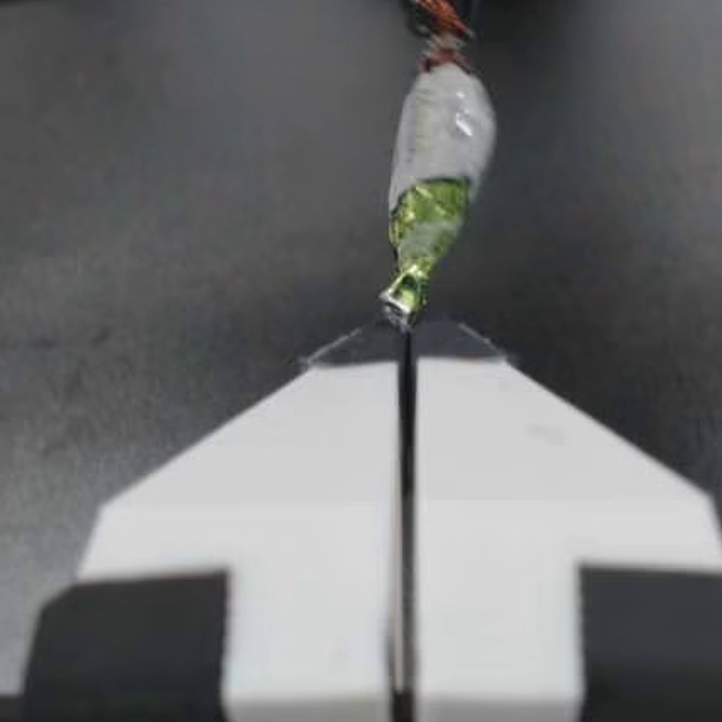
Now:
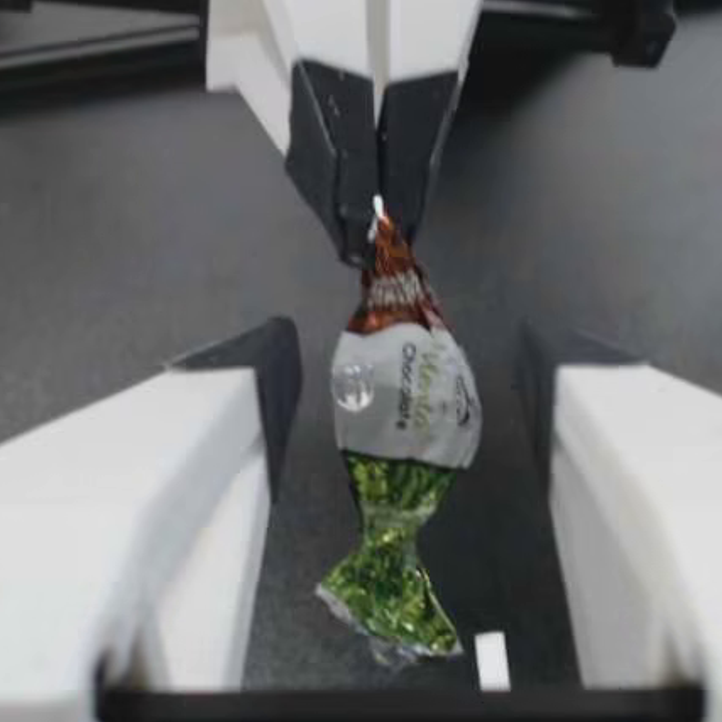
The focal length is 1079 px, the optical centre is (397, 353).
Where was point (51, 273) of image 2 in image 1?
[130, 141]
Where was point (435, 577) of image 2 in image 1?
hidden
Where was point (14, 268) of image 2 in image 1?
[94, 137]
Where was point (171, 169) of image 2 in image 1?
[243, 39]
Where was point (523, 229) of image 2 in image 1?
[594, 93]
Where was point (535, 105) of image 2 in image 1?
out of view
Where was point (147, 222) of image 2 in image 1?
[222, 91]
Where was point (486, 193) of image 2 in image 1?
[557, 59]
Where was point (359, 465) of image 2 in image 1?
moved
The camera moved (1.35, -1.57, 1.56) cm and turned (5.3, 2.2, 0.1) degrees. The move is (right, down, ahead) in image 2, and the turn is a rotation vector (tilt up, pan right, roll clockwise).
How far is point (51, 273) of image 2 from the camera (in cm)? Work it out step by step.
Same point in image 1: (130, 141)
Lens distortion: small
With the camera's turn undone = (130, 141) rotated by (-5.3, -2.2, -0.1) degrees = (89, 242)
Disparity in x = 89 - 51 = 38 px
Pixels from centre = 89 - 397 = -308 px
Depth = (focal length × move right - pixels from centre × move ahead) / disparity = (1079 × 1.35 - (-308) × 1.56) / 38 = (1456.65 - (-480.48)) / 38 = 1937.13 / 38 = 51.0 cm
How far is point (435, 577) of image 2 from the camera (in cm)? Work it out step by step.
Same point in image 1: hidden, so can't triangulate
Depth ≈ 37.6 cm
